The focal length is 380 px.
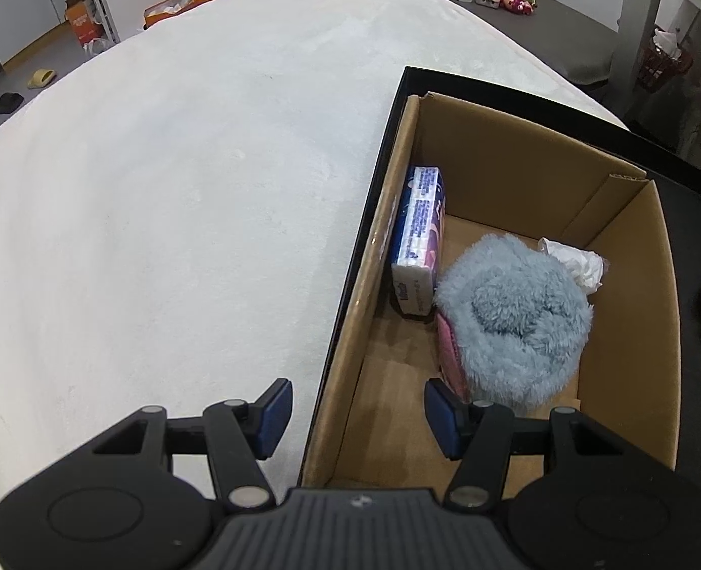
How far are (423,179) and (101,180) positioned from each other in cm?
28.4

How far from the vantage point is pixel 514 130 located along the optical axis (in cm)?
17.6

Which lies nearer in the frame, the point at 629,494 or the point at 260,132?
the point at 629,494

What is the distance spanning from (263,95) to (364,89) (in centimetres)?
9.6

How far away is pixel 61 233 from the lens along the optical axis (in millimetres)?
259

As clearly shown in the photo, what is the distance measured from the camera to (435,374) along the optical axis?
20.0cm

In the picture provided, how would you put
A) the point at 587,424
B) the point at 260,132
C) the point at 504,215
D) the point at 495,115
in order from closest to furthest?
the point at 587,424 < the point at 495,115 < the point at 504,215 < the point at 260,132

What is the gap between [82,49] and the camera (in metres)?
1.170

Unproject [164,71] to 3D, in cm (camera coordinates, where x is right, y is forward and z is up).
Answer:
(-22.3, 35.7, 25.5)

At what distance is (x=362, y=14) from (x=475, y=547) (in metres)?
0.531

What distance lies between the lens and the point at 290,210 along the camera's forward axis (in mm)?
260

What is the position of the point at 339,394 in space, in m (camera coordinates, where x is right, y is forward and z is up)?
(-0.004, 0.118, -0.035)

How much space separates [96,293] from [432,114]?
0.254 metres

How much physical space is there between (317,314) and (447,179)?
0.376 ft

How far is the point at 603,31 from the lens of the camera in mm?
526

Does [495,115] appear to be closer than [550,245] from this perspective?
Yes

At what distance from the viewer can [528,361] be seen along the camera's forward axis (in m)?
0.153

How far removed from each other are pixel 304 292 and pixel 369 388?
7.2 cm

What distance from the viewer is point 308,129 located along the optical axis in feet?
0.977

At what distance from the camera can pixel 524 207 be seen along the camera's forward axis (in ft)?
0.725

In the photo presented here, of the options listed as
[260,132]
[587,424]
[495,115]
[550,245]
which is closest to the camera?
[587,424]

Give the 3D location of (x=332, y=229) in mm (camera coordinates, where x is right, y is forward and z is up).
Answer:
(-12, 253, 38)

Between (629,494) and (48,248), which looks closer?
(629,494)
